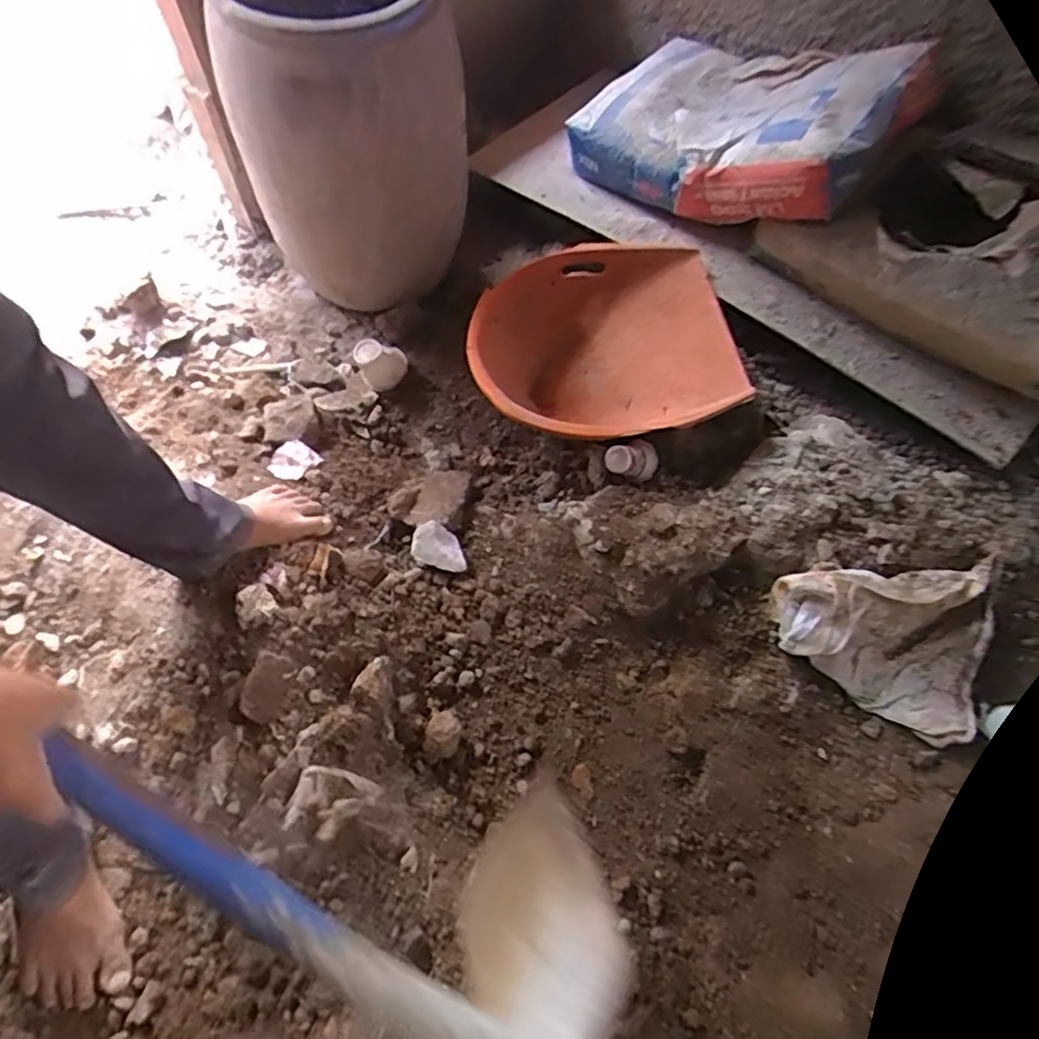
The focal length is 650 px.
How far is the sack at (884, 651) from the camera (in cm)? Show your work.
Endpoints: (771, 616), (994, 616)
True size: about 29.5 cm
Size in the image = 994 - 771 = 223 px
Depth = focal length * true size / size in the image = 650 * 29.5 / 223 = 86.0 cm
